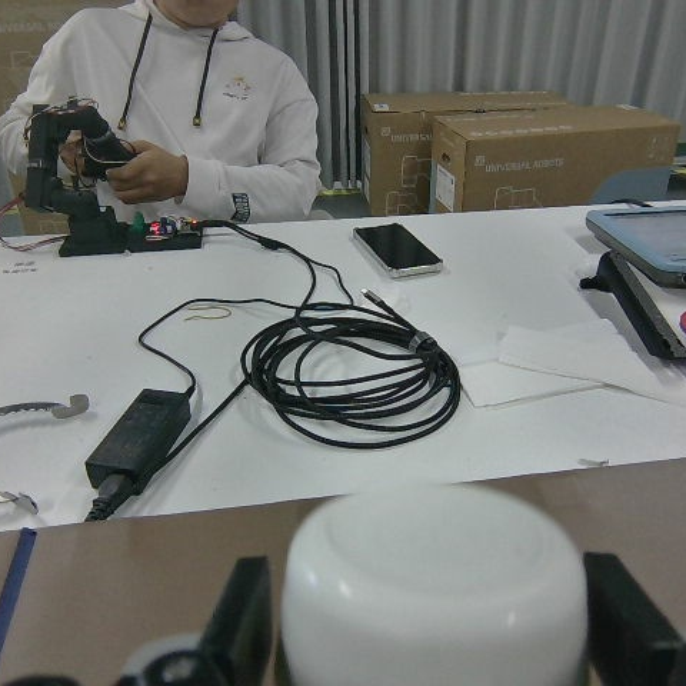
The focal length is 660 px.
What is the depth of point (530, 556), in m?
0.145
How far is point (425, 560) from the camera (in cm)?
14.3
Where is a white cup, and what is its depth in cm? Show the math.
Pixel: (430, 585)
Edges: (285, 585), (585, 585)
Size in the image = 585 - 285 = 300 px
True size ≈ 6.4 cm
Depth = focal length × true size / size in the image = 660 × 6.4 / 300 = 14.1 cm
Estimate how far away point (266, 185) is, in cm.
127.1
